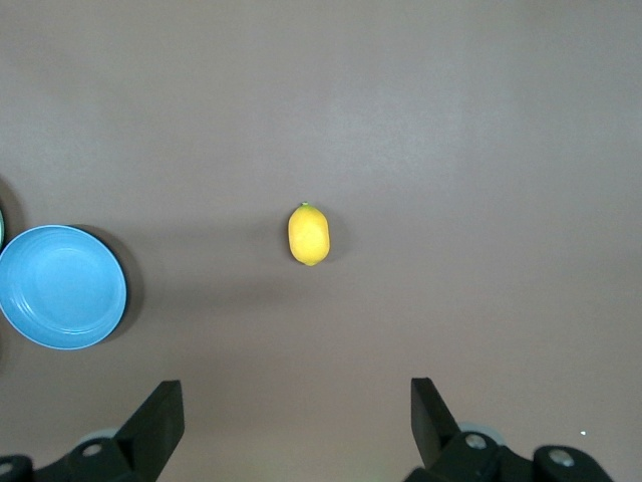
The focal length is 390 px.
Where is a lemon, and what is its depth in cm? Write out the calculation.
Pixel: (308, 233)
Opposite edges: (305, 202), (311, 265)
Size in the image = sqrt((311 - 305)**2 + (265 - 202)**2) = 63 px
Real size ~ 9.2 cm
Distance = focal length * real size / size in the image = 390 * 9.2 / 63 = 57.0 cm
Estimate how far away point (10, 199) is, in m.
0.589
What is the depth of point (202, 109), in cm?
57.2
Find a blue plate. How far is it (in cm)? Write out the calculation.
Pixel: (63, 288)
Opposite edges: (63, 226), (63, 348)
Size in the image = 348 - 226 = 122 px
Real size ~ 19.4 cm
Distance = focal length * real size / size in the image = 390 * 19.4 / 122 = 62.0 cm
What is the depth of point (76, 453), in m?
0.102
